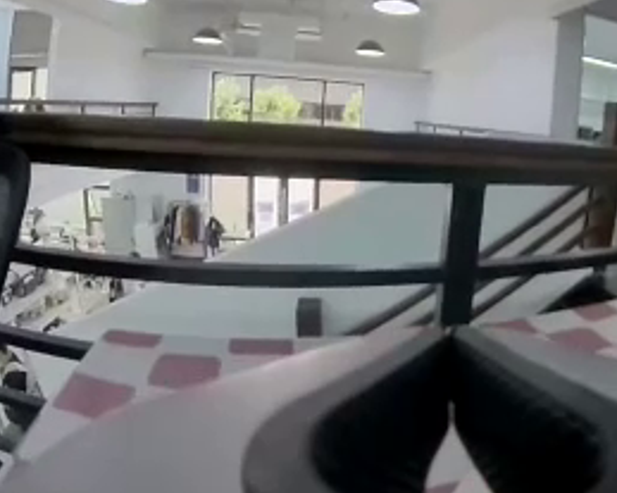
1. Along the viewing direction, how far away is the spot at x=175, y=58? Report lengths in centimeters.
Approximately 533.6 cm.
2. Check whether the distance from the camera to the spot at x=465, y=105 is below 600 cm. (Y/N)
Y.
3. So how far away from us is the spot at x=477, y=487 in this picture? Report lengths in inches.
Approximately 11.3 in.
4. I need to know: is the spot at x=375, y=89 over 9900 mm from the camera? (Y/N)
N.
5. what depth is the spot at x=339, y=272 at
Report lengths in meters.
Approximately 0.593 m.
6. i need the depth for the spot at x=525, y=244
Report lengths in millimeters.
Approximately 2097 mm.
